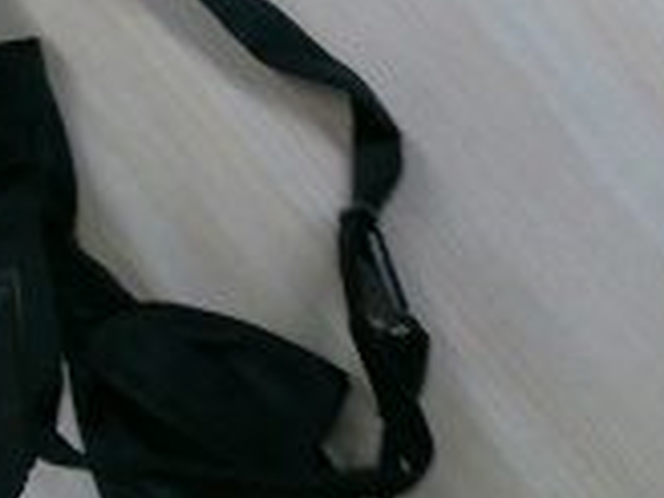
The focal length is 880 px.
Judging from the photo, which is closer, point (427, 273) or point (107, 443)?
point (107, 443)

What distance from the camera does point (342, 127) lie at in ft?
0.57

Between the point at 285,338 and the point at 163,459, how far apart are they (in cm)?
3.1

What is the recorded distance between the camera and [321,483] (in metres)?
0.15

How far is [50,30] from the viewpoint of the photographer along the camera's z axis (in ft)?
0.55

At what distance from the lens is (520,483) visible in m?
0.17

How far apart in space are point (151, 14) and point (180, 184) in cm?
3.4

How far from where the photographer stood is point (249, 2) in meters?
0.17

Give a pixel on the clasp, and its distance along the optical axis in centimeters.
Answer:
(378, 297), 15.7 centimeters

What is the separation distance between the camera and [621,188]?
0.584 ft

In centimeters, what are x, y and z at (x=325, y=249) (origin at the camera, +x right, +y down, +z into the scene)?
(-0.1, 0.0, 17.0)

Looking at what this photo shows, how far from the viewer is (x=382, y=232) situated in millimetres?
158

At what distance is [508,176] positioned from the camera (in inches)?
6.91

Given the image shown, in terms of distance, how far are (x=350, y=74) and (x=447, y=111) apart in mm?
22

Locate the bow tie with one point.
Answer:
(176, 398)

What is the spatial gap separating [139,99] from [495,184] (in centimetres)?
7.1

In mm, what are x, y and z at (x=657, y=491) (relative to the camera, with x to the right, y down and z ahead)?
(65, 48, 173)
